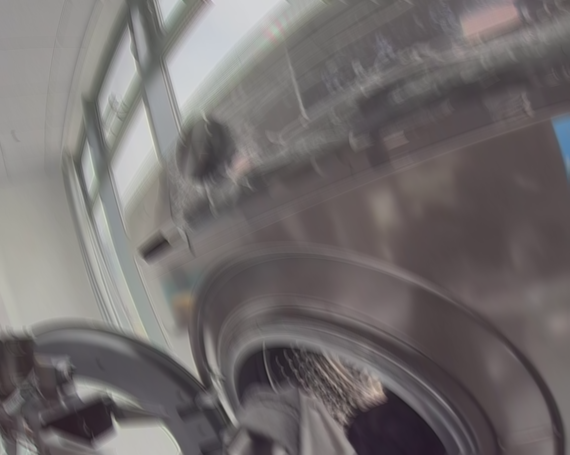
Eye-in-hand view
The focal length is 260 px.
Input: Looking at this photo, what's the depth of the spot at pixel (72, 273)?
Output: ~244 centimeters
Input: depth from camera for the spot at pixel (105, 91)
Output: ~211 centimeters
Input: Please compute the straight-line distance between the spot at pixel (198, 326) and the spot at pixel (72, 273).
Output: ~318 centimeters
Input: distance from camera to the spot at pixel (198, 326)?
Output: ~32 centimeters
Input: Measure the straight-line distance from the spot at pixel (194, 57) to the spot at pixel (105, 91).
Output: ~159 centimeters
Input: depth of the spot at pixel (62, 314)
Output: ~221 centimeters
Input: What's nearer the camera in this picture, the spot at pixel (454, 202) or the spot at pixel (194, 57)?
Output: the spot at pixel (454, 202)
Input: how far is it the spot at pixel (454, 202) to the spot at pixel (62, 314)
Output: ~346 centimeters
